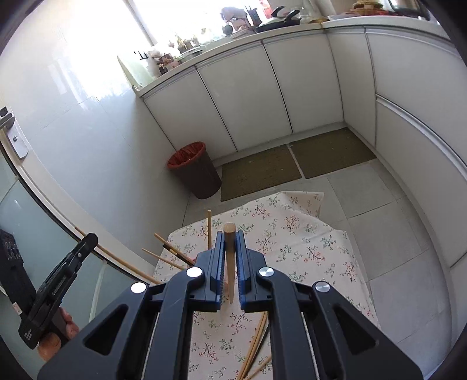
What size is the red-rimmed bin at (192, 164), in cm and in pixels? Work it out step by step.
Actual size ≈ 36.8 cm
Opposite edges: (183, 147), (205, 198)
Apparent size = sqrt((205 - 183)^2 + (198 - 147)^2) = 56 px
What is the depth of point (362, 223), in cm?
61.8
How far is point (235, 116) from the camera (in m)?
1.052
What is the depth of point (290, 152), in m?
1.137
